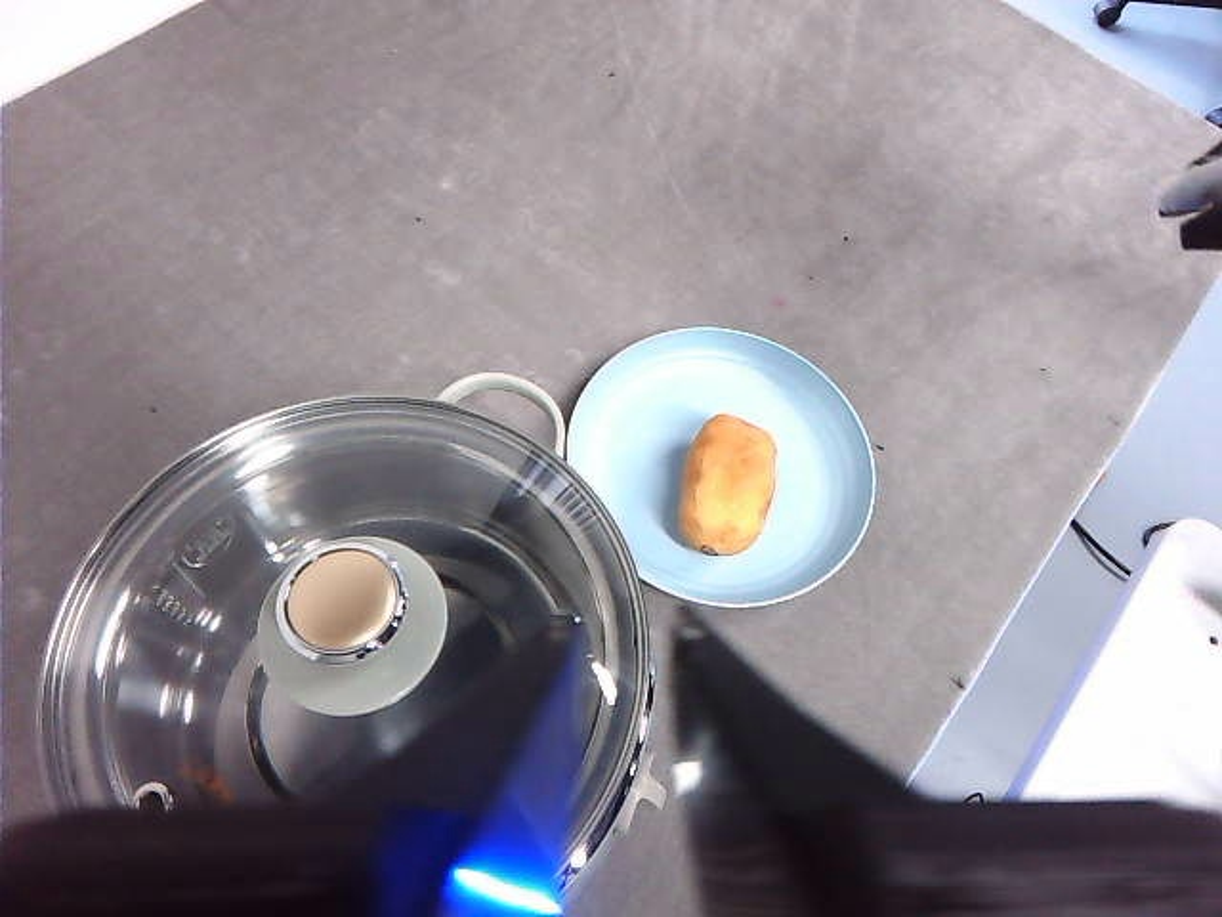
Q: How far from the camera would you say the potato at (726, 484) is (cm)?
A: Around 51.1 centimeters.
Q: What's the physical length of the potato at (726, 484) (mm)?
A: Around 85 millimeters.
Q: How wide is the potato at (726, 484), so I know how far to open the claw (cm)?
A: Around 5.7 centimeters.
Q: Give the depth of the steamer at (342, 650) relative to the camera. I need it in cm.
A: Around 31.3 centimeters.
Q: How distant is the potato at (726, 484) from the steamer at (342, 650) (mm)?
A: Around 261 millimeters.
